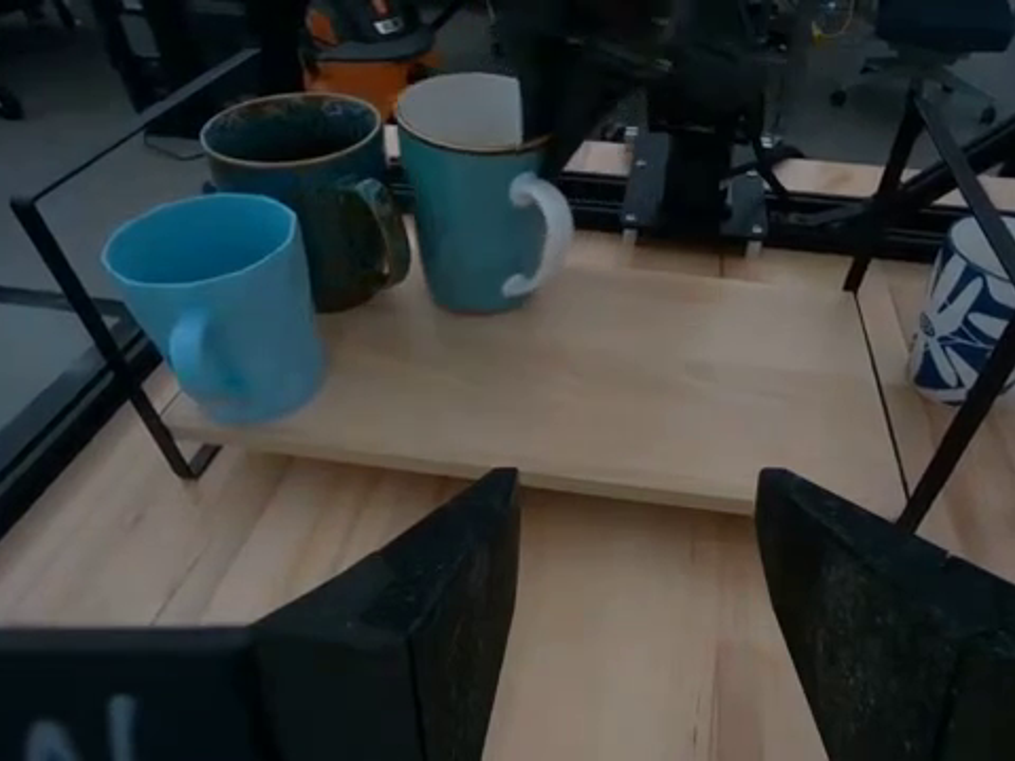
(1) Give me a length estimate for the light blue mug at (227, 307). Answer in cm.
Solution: It's about 12.0 cm long.
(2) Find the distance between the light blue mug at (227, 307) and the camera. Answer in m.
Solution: Its depth is about 0.313 m.
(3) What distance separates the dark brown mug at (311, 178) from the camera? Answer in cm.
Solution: Close to 35.9 cm.
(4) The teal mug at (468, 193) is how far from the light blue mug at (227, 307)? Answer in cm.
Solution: About 13.4 cm.
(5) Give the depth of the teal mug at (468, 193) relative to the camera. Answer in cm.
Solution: Close to 37.0 cm.
